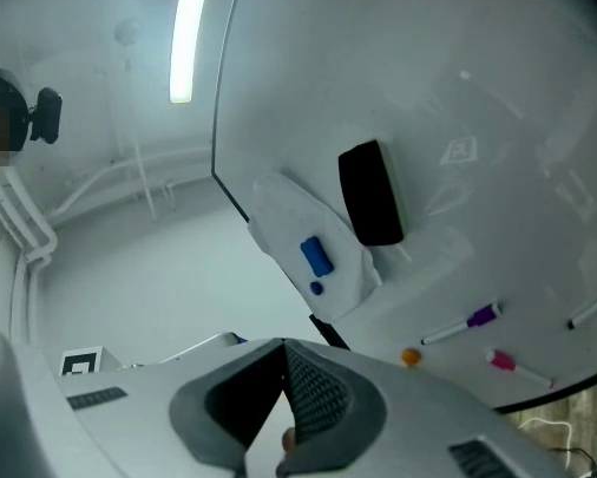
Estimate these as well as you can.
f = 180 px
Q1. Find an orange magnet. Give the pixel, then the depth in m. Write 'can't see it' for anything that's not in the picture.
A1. [409, 357], 0.22 m

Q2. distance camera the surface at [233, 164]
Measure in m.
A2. 0.45

